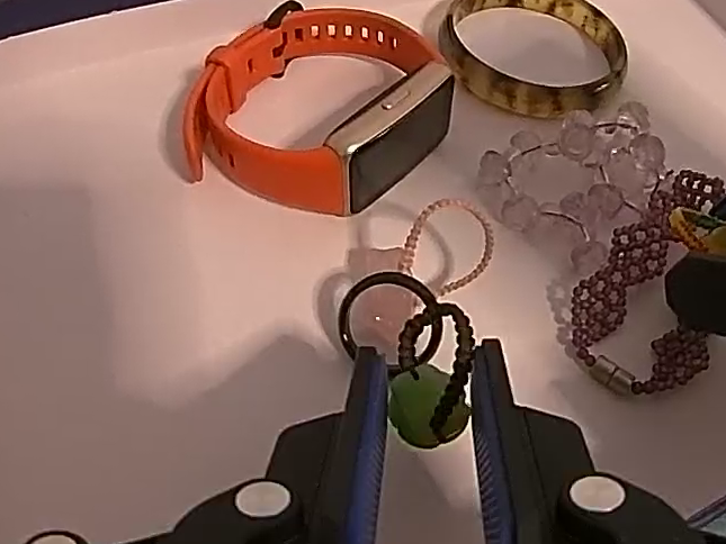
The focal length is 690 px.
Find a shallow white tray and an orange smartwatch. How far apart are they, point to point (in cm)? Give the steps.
Shallow white tray: pixel (96, 337), depth ≈ 14.1 cm
Orange smartwatch: pixel (391, 135), depth ≈ 16.2 cm
Gap across the image ≈ 8.1 cm
Depth gap = 16.2 - 14.1 = 2.1 cm
Distance = sqrt(gap across the image^2 + depth gap^2) = sqrt(8.1^2 + 2.1^2) = 8.4 cm
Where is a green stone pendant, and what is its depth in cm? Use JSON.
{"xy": [415, 393], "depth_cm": 13.1}
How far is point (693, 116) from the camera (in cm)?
21.4
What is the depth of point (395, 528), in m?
0.125
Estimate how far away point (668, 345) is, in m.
0.155
